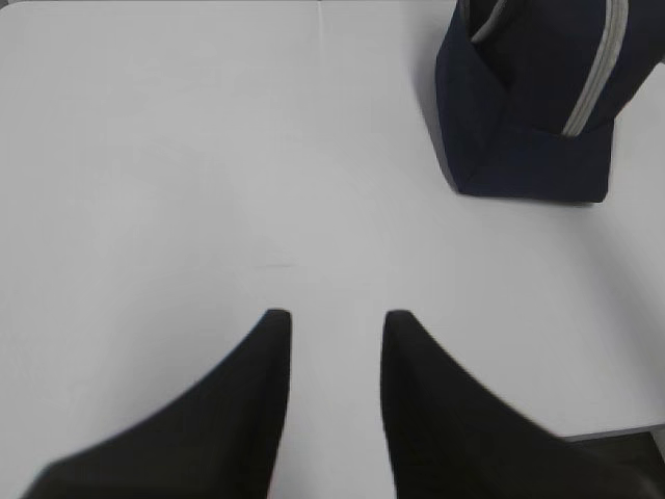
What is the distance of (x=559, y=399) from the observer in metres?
0.370

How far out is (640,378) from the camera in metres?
0.381

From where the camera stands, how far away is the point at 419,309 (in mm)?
411

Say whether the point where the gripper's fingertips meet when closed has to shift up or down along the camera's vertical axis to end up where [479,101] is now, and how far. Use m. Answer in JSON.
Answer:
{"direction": "up", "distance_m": 0.144}

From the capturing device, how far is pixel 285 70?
0.593 meters

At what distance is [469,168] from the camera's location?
465 millimetres

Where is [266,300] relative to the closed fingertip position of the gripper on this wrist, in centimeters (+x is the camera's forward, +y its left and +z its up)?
(29.1, 5.6, -2.4)

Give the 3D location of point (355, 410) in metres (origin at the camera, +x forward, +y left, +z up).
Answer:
(0.362, -0.016, -0.126)

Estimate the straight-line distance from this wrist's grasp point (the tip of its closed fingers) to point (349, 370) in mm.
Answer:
268

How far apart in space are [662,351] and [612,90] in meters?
0.202

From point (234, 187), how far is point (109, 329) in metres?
0.166

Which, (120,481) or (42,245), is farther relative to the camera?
(42,245)

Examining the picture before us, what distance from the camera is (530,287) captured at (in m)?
0.427

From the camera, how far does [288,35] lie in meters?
0.635

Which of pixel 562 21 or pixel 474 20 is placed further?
pixel 474 20

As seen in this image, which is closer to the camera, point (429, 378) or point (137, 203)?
point (429, 378)

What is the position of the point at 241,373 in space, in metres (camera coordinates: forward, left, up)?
(0.085, 0.015, -0.024)

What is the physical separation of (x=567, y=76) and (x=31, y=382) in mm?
442

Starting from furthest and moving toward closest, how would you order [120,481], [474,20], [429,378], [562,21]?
[474,20] → [562,21] → [429,378] → [120,481]

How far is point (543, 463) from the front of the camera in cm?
6.1

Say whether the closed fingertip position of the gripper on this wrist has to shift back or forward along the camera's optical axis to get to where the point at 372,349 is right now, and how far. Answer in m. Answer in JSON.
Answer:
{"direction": "forward", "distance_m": 0.269}

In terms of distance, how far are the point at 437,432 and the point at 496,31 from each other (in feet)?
1.394

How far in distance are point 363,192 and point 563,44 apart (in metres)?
0.205

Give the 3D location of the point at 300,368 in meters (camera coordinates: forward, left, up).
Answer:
(0.379, 0.024, -0.101)

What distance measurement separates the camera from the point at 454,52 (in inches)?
19.80

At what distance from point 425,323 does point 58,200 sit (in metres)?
0.342

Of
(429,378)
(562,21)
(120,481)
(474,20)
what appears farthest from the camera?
(474,20)
